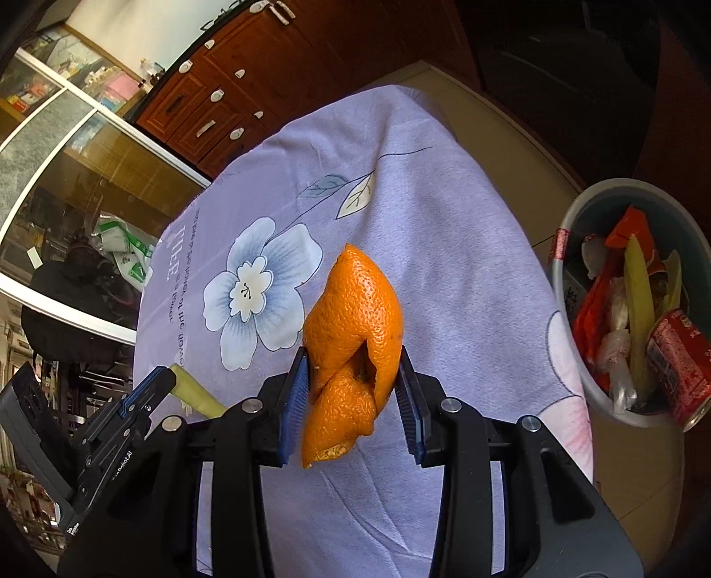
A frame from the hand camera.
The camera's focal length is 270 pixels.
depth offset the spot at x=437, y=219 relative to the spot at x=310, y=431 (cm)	8.0
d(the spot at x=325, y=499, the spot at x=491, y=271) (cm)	18.5
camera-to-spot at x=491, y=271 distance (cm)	14.9
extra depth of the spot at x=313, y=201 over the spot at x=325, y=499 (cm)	9.9
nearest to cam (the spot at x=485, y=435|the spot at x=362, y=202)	spot at x=485, y=435
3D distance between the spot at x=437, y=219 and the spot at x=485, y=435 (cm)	14.5
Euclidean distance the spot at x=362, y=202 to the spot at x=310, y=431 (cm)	17.4
